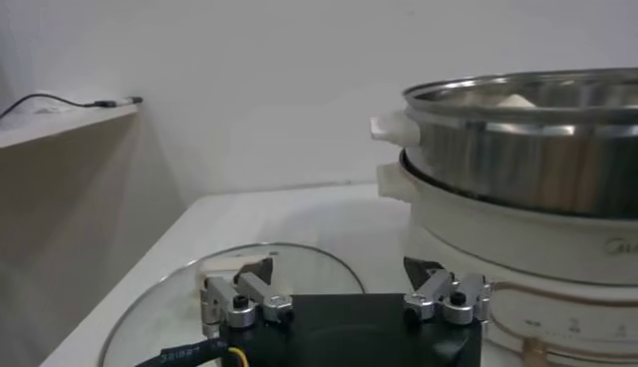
Depth to the spot at x=56, y=343, please. No need to be exact. Answer: 94 centimetres
What's the camera depth reading for the spot at x=577, y=60? No need to be exact. Answer: 60 centimetres
Straight-line distance, the spot at x=526, y=234 to the spot at x=308, y=183? No need to be exact. Answer: 52 centimetres
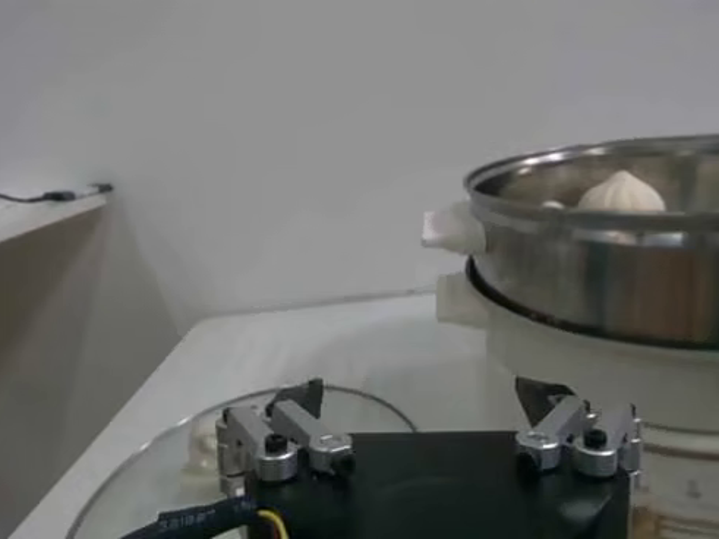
Depth to the spot at x=656, y=134, please. No need to be exact. Answer: 63 centimetres
What's the camera depth reading for the spot at x=372, y=100? No need to be exact. Answer: 65 centimetres
Straight-line distance, the spot at x=557, y=54 to the spot at x=650, y=317? No need to be exact. Answer: 49 centimetres
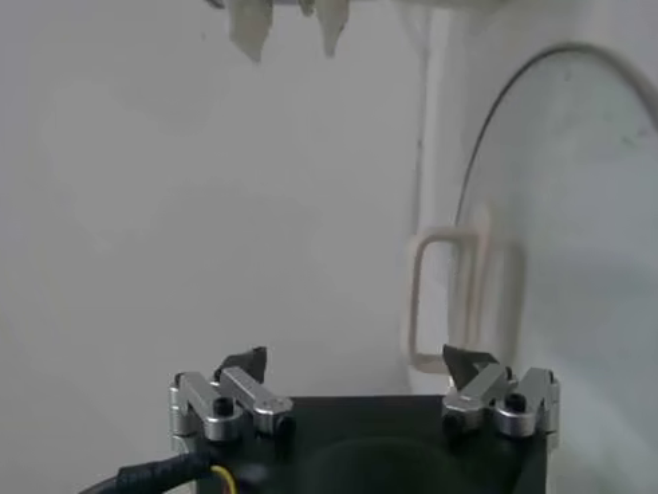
Depth to the spot at x=639, y=355, please. No need to be exact. Answer: 18 centimetres
What's the camera depth reading for the spot at x=555, y=322? No need to be exact. Answer: 24 centimetres
Straight-line distance, the spot at x=555, y=322 to the spot at x=132, y=121? No need to be exact. Answer: 61 centimetres
